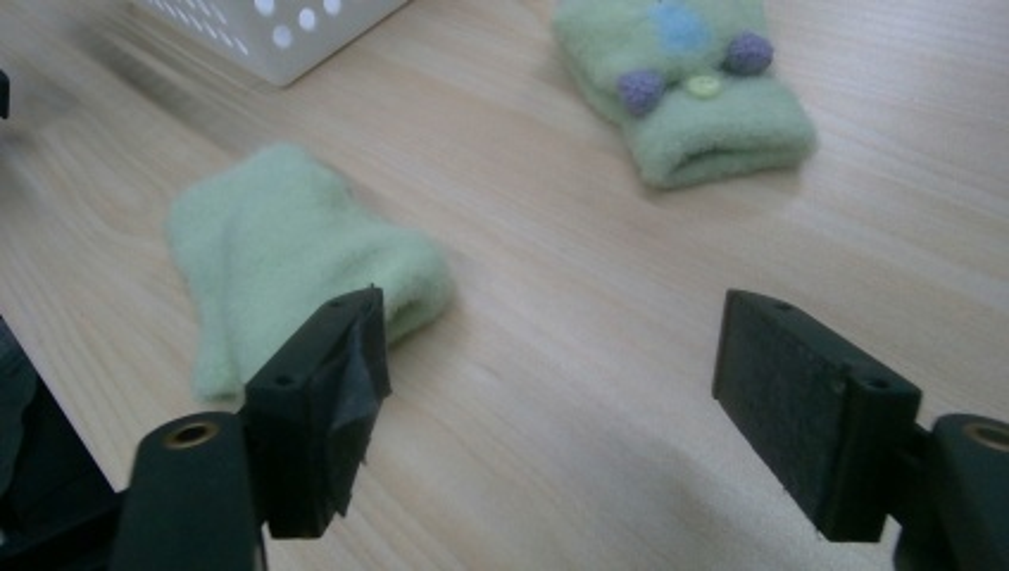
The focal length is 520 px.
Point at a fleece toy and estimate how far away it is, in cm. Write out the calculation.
Pixel: (667, 58)
Edge pixels: (587, 100), (770, 65)
Apparent size = sqrt((770 - 587)^2 + (100 - 65)^2) = 186 px
Actual size ≈ 6.5 cm
Depth = focal length * actual size / apparent size = 520 * 6.5 / 186 = 18.2 cm
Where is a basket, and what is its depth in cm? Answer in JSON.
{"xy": [274, 36], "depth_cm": 23.2}
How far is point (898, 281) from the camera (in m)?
0.145
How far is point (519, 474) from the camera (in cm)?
13.4
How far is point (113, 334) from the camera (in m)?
0.186
